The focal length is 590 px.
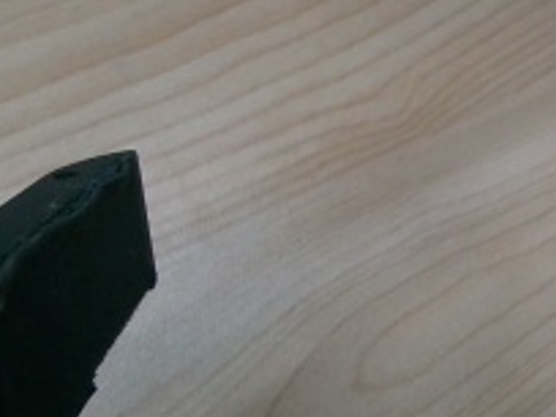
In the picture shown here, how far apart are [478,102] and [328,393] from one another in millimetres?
89

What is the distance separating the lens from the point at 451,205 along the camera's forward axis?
0.144 meters

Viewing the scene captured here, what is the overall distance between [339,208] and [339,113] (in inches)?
1.17

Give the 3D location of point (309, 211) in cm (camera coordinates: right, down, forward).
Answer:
(0.8, 0.1, 14.8)

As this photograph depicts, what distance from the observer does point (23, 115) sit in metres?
0.171

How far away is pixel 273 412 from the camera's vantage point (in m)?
0.125

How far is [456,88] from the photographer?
16.2cm

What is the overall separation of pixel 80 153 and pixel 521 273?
0.115 meters

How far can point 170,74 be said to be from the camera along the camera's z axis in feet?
0.569

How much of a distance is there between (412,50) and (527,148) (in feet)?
0.149

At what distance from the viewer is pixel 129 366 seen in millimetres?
133

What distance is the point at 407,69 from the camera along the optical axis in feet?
0.546

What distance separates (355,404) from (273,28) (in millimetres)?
111

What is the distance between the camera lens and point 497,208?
0.467ft

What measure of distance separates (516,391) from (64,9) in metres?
0.166

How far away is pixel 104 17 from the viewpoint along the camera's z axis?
18.6 centimetres

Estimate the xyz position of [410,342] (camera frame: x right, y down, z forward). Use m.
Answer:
(0.029, 0.030, 0.129)

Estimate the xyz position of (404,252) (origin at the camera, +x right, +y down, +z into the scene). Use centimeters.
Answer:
(3.1, 1.0, 14.0)
